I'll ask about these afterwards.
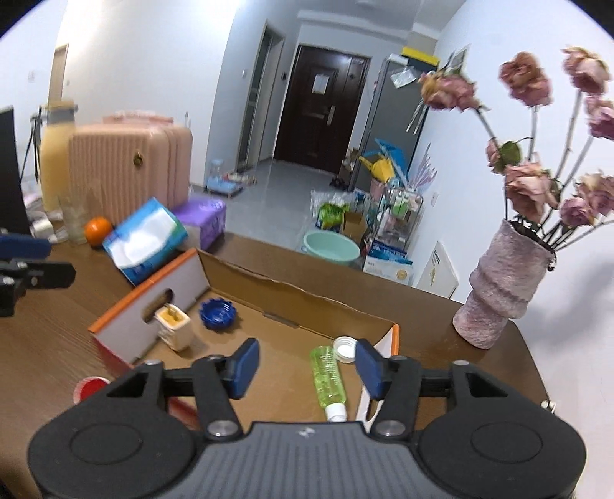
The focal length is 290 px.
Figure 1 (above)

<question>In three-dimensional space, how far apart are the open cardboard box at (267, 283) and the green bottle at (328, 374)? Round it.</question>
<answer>16 centimeters</answer>
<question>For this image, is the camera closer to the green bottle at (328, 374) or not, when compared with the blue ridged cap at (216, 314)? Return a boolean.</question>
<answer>true</answer>
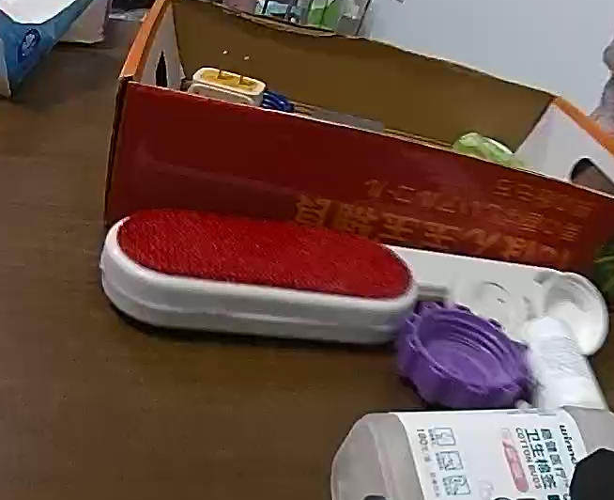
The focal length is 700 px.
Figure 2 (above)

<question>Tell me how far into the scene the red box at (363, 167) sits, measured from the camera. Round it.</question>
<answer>32 centimeters</answer>
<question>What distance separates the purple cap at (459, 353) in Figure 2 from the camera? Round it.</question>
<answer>27 centimeters</answer>
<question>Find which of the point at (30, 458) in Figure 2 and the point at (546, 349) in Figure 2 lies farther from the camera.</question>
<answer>the point at (546, 349) in Figure 2</answer>
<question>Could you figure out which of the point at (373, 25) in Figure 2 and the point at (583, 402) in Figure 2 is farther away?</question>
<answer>the point at (373, 25) in Figure 2</answer>
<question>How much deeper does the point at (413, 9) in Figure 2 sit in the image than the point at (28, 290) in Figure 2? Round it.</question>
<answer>161 centimeters</answer>
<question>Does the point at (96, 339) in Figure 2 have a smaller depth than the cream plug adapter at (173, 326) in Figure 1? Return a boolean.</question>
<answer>true</answer>
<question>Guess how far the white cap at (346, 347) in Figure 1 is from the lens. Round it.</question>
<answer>40 centimeters</answer>
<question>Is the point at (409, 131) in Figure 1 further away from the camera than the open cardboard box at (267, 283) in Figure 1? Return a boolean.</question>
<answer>true</answer>
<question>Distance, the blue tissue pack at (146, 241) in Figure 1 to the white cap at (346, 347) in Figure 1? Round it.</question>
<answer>36 centimeters</answer>
